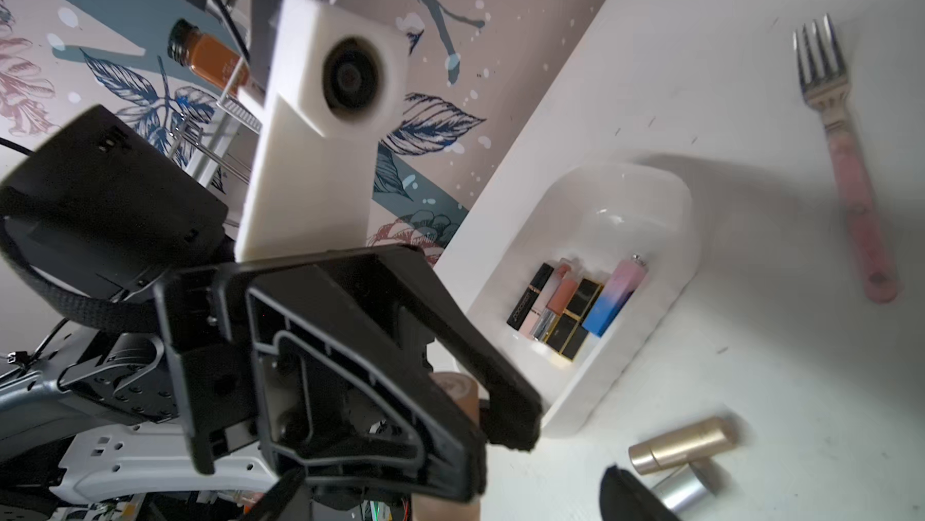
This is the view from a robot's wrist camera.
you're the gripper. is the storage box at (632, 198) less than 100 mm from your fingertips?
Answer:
no
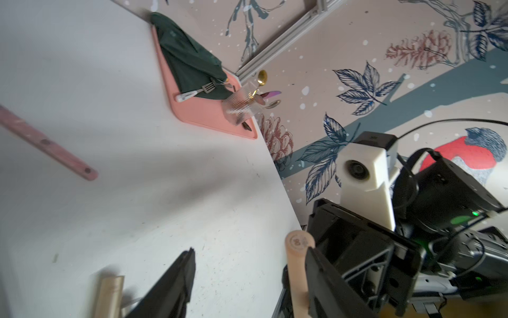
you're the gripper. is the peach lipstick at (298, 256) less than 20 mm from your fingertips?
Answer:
no
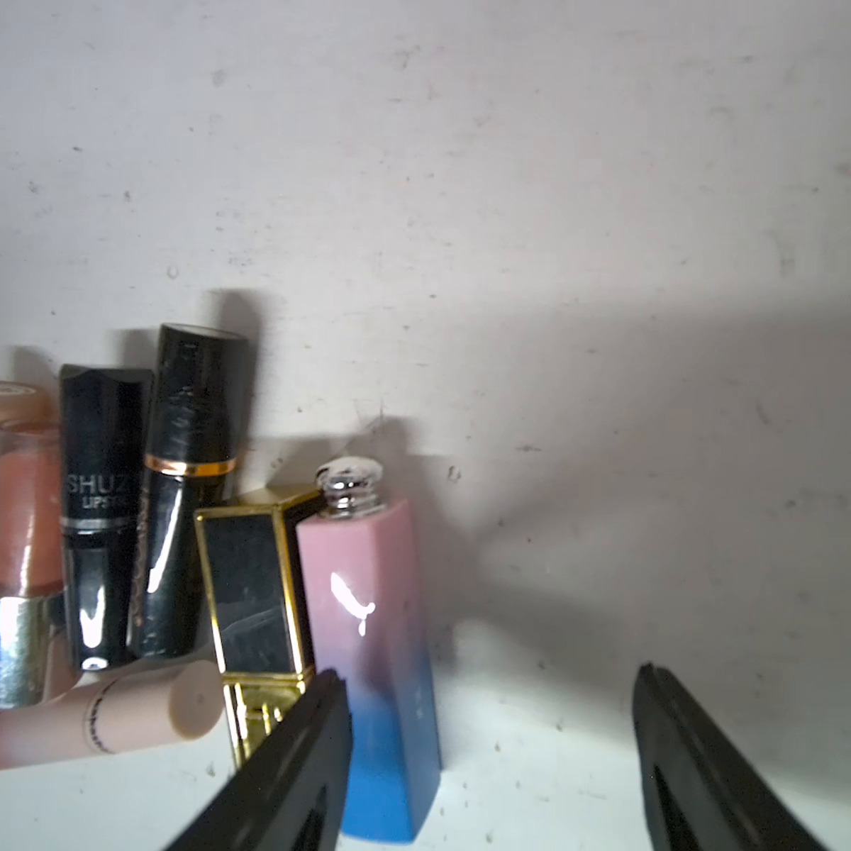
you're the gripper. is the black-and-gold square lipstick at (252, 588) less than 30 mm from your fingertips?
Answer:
no
